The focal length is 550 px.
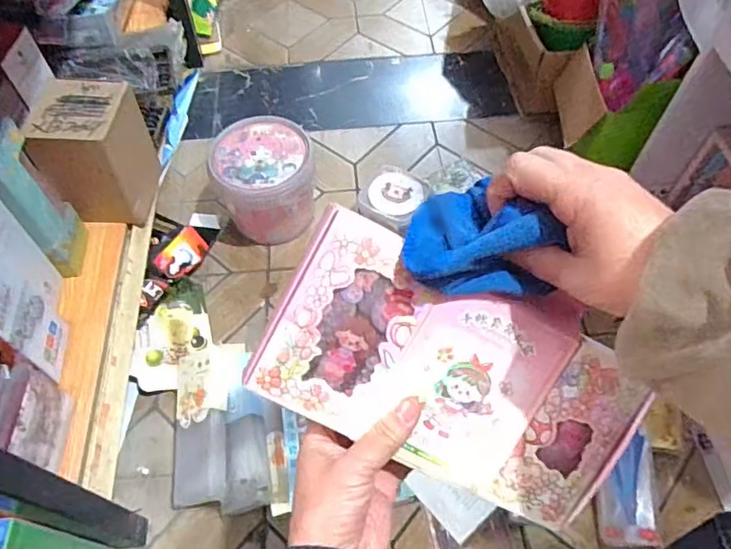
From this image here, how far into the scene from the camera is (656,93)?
71.8cm

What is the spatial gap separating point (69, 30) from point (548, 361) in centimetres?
83.3

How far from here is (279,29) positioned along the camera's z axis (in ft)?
3.659

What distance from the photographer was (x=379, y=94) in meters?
1.032

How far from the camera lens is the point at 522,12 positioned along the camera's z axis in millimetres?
917

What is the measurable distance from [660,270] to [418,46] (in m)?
0.951

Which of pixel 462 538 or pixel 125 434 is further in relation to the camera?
pixel 125 434

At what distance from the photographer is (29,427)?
50.4cm

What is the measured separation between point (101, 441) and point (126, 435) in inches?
4.30

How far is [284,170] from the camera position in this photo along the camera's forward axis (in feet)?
2.492

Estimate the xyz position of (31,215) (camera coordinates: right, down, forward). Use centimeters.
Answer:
(-36.9, -6.6, 58.6)

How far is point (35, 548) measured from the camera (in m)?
0.462

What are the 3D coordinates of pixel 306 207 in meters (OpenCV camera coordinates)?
(-0.089, -0.100, 0.808)

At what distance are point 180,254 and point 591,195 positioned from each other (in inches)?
24.72

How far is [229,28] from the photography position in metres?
1.102

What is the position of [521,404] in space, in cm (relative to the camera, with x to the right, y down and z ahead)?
(10.2, 8.5, 36.6)

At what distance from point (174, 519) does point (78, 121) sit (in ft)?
1.568

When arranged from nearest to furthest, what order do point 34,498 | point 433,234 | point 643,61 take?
1. point 433,234
2. point 34,498
3. point 643,61

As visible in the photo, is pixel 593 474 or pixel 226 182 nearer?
pixel 593 474

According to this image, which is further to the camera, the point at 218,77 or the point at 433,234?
the point at 218,77

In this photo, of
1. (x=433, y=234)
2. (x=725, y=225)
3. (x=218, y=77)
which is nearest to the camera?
(x=725, y=225)

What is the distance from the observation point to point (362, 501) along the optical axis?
0.335 m

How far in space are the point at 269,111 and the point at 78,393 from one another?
613 millimetres
